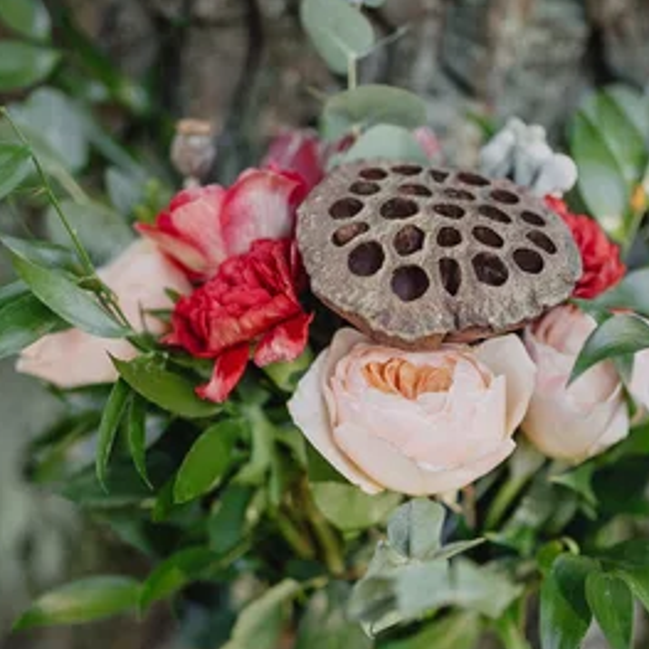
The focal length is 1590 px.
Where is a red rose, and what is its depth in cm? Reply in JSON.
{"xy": [245, 314], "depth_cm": 52.4}
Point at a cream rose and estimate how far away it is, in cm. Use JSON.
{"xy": [413, 410], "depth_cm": 50.9}
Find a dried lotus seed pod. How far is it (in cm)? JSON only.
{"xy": [433, 252], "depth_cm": 51.7}
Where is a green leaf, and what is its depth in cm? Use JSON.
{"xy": [563, 623], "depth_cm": 55.2}
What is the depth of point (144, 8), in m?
0.71
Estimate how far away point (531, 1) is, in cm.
71.6
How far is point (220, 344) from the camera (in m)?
0.53
